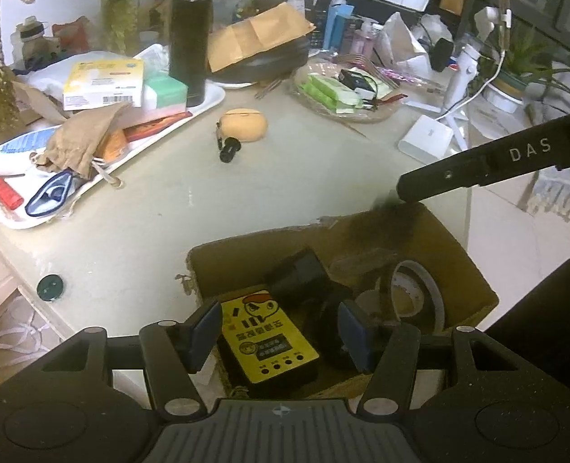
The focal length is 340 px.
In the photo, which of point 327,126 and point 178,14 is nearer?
point 178,14

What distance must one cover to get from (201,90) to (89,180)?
268mm

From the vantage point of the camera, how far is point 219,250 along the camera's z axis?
25.3 cm

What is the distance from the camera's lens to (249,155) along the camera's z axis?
0.46 m

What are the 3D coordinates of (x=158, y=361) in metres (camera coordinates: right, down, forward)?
(-0.032, 0.034, 0.077)

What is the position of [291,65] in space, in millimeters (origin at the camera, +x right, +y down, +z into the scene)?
(15, -337, 621)

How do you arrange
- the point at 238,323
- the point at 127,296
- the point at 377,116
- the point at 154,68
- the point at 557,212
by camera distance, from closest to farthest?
the point at 238,323 → the point at 127,296 → the point at 154,68 → the point at 377,116 → the point at 557,212

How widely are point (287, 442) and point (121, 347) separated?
6.1 centimetres

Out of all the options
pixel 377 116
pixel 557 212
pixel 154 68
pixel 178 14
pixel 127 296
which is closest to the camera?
pixel 127 296

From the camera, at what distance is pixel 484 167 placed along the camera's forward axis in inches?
4.75

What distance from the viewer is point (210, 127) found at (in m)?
0.50

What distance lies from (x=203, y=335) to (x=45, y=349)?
2.490 ft

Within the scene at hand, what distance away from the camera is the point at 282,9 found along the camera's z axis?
56.8 cm

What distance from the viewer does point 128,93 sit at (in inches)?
14.76

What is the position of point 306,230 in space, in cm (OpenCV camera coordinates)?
(1.8, -0.1, 28.0)

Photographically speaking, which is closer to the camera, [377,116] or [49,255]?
[49,255]

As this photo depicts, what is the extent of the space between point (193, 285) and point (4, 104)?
1.374 feet

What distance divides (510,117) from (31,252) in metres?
1.88

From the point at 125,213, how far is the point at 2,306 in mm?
595

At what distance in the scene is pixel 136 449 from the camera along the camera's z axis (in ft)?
0.15

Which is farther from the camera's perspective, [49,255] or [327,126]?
[327,126]

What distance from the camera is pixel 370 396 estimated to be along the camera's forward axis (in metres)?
0.06

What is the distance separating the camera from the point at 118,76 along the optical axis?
384 millimetres
